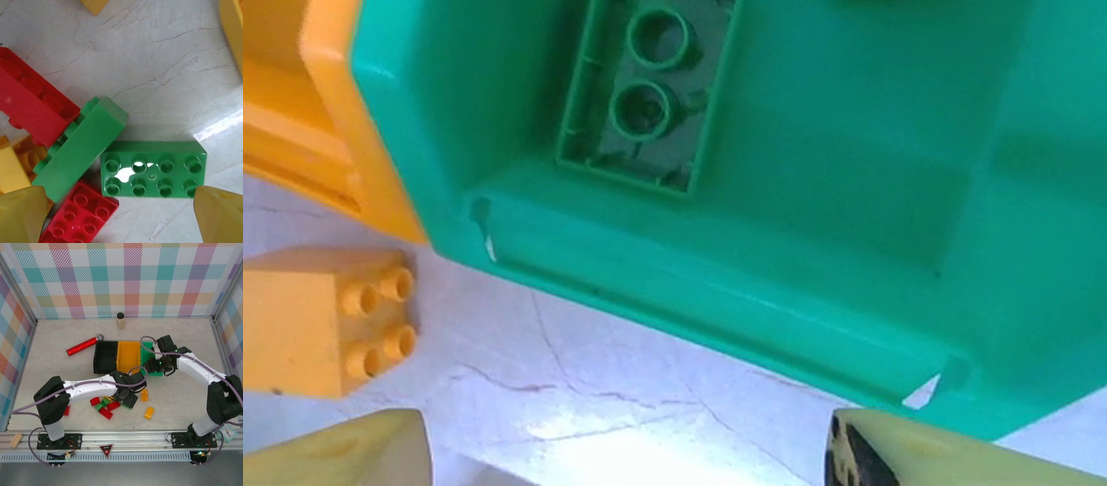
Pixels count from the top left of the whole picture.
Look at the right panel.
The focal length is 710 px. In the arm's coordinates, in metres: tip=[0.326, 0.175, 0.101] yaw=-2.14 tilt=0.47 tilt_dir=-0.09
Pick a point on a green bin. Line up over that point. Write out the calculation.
Green bin: at (805, 106)
Where the gripper would land: (687, 340)
Gap right in the picture: about 0.023 m
Gap up in the picture: about 0.049 m
Picture right, in the arm's axes = (cos(yaw), sin(yaw)) = (cos(-2.14), sin(-2.14)) = (-0.539, -0.842)
Picture up, in the arm's axes = (-sin(yaw), cos(yaw)) = (0.842, -0.539)
Move = gap right * picture right + gap up * picture up = 0.023 * (-0.539, -0.842) + 0.049 * (0.842, -0.539) = (0.029, -0.046) m
Goal = tip + move = (0.326, 0.175) + (0.029, -0.046) = (0.355, 0.129) m
Length of the move = sqrt(0.029^2 + (-0.046)^2) = 0.054 m
Already lined up (within 0.02 m)? 0.054 >= 0.02, so no
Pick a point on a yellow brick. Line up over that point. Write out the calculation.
Yellow brick: at (306, 320)
Where the gripper would land: (687, 340)
Gap right in the picture: about -0.094 m
Gap up in the picture: about -0.001 m
Picture right, in the arm's axes = (cos(yaw), sin(yaw)) = (cos(-2.14), sin(-2.14)) = (-0.539, -0.842)
Picture up, in the arm's axes = (-sin(yaw), cos(yaw)) = (0.842, -0.539)
Move = gap right * picture right + gap up * picture up = -0.094 * (-0.539, -0.842) + (-0.001) * (0.842, -0.539) = (0.050, 0.080) m
Goal = tip + move = (0.326, 0.175) + (0.050, 0.080) = (0.376, 0.255) m
Length of the move = sqrt(0.050^2 + 0.080^2) = 0.094 m
Already lined up (within 0.02 m)? 0.094 >= 0.02, so no
